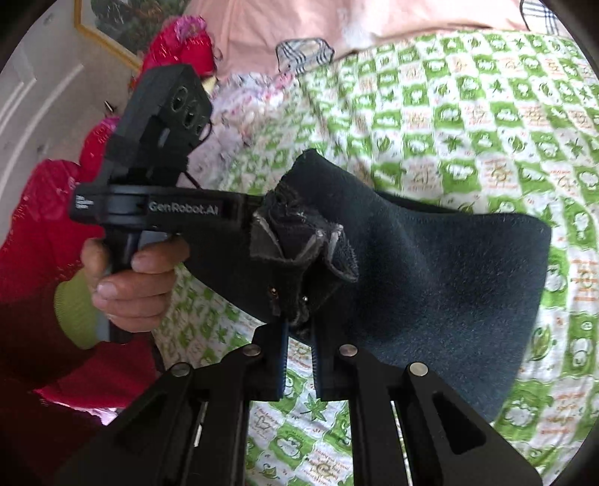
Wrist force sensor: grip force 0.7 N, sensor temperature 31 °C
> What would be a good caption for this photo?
A hand-held gripper is used to handle a dark garment on a bed.
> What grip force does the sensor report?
0.7 N
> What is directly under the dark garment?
A green-and-white patterned sheet.
> What's the range from the camera to the spot at pixel (248, 342)? Reply in plain English.
In this image, the depth of the spot at pixel (248, 342) is roughly 23.9 centimetres.
> Report the depth difference of the spot at pixel (238, 150) with respect to the spot at pixel (430, 185). Reply in plain English.
The spot at pixel (238, 150) is more remote from the camera than the spot at pixel (430, 185) by 29.1 centimetres.
> Which is at less depth: the spot at pixel (418, 391) or the spot at pixel (448, 359)? Reply in plain English.
When the spot at pixel (418, 391) and the spot at pixel (448, 359) are compared by distance to the camera, the closer is the spot at pixel (418, 391).
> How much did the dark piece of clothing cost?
Can't tell from the photo.
> Is the green-and-white checked bedsheet at (468, 112) nearer the camera than the spot at pixel (321, 112), or is it the reverse? Reply in plain English.
Comparing the green-and-white checked bedsheet at (468, 112) with the spot at pixel (321, 112), the nearer to the camera is the green-and-white checked bedsheet at (468, 112).
